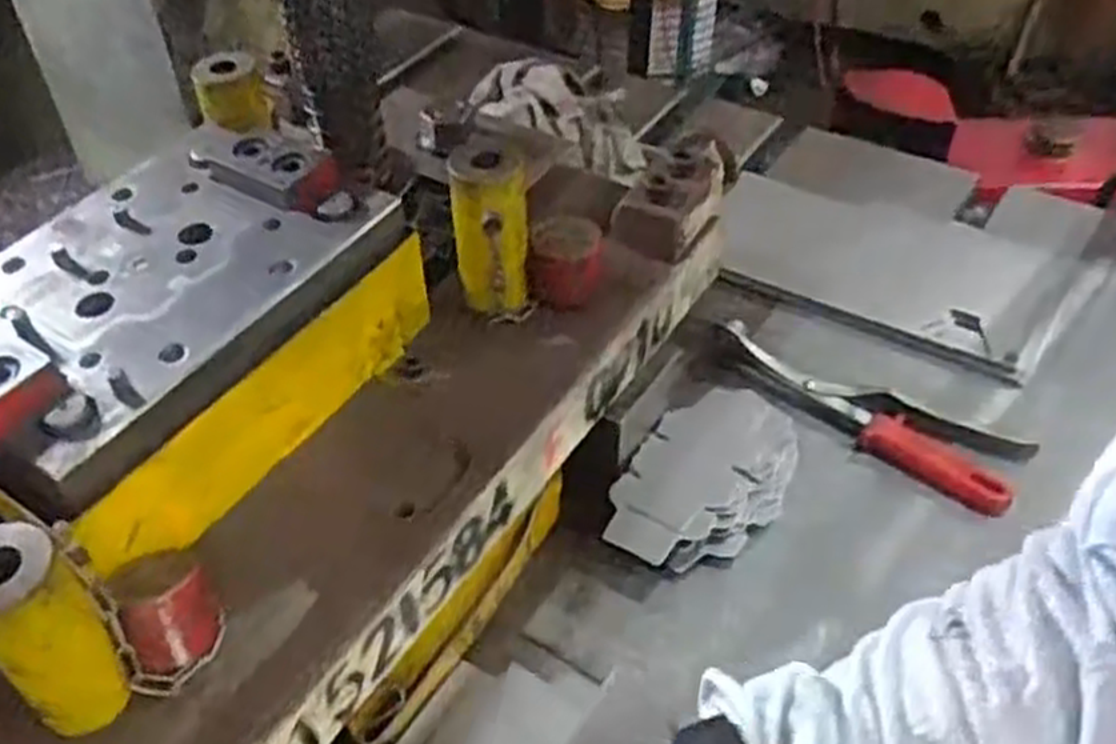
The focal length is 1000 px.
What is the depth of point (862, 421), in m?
0.644
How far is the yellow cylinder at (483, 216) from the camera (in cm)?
55.2
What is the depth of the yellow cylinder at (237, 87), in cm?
62.4
